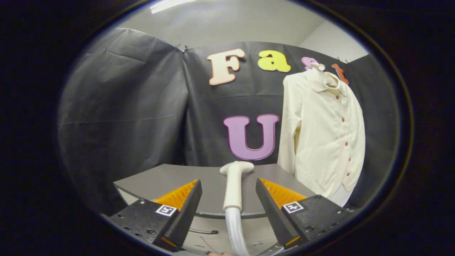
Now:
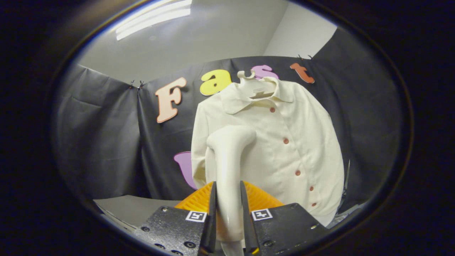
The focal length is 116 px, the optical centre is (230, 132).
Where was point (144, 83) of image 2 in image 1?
[189, 48]
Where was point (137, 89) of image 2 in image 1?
[182, 52]
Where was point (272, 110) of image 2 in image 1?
[337, 97]
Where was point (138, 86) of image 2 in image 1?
[182, 50]
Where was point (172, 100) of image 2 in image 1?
[229, 66]
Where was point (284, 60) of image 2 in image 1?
[327, 59]
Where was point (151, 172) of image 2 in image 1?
[194, 135]
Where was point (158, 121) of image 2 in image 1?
[211, 83]
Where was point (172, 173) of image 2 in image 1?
[216, 138]
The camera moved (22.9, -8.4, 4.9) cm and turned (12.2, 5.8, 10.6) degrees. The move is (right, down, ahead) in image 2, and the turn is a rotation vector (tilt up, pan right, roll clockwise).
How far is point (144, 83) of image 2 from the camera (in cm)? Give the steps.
In image 1: (189, 48)
Lens distortion: too large to triangulate
Depth ≈ 77.6 cm
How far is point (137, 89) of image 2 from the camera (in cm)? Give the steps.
In image 1: (182, 52)
Lens distortion: too large to triangulate
Depth ≈ 71.1 cm
